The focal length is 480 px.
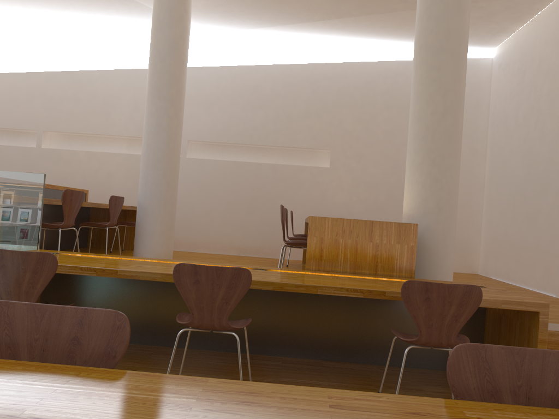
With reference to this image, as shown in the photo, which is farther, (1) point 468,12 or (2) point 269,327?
(1) point 468,12

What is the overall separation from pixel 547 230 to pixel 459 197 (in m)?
1.93

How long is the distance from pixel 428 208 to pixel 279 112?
379 centimetres

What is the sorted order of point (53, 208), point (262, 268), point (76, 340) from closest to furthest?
point (76, 340)
point (262, 268)
point (53, 208)

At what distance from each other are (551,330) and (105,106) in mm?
6393

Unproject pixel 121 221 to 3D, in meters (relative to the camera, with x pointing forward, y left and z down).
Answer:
(6.64, 2.17, 0.17)

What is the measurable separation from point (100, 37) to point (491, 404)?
7.76 meters

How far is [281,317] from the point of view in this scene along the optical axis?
11.0 ft

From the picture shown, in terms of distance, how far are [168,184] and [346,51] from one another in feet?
11.8

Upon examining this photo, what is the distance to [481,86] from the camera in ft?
22.9

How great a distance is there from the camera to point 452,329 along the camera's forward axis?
236 centimetres

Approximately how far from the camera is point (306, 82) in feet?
23.3

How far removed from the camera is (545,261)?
16.7 ft

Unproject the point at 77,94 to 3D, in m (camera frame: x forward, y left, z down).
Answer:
(7.25, 3.03, -1.73)

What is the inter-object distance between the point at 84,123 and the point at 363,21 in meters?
4.28

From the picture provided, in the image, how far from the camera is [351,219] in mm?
3388

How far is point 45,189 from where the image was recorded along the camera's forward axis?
18.3 ft

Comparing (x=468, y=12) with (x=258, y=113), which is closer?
(x=468, y=12)

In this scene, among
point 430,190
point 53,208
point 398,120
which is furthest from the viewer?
point 398,120

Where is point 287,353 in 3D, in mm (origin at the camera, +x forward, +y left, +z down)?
(3331, -58, 994)

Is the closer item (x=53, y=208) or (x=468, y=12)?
(x=468, y=12)

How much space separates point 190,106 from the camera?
23.5 feet

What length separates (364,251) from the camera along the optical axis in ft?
11.1
